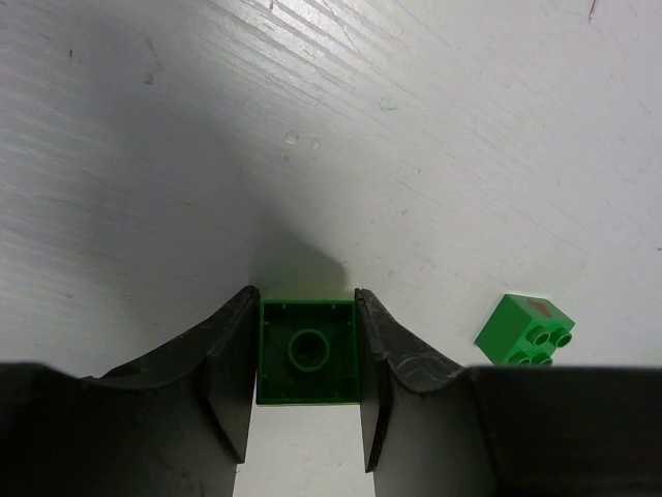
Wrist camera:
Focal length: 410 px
[INFO] the point at (389, 254) observed depth (centimeters): 16.1
[INFO] the point at (460, 247) observed depth (centimeters): 17.1
[INFO] the point at (409, 182) observed depth (centimeters): 14.6
[INFO] the point at (202, 402) observed depth (centimeters): 7.5
[INFO] the point at (114, 266) observed depth (centimeters): 12.9
